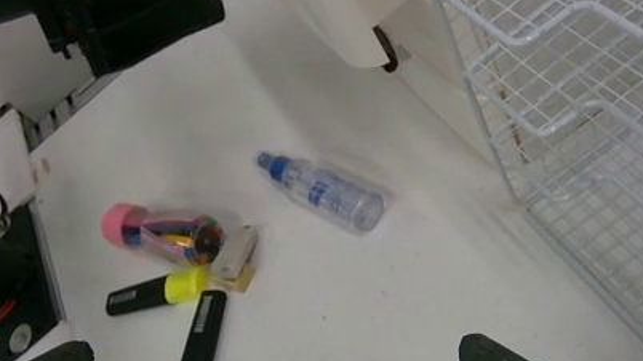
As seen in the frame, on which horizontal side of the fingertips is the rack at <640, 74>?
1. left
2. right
2

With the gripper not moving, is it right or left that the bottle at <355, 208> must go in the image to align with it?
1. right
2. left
2

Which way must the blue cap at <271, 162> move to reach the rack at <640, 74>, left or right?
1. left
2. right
2

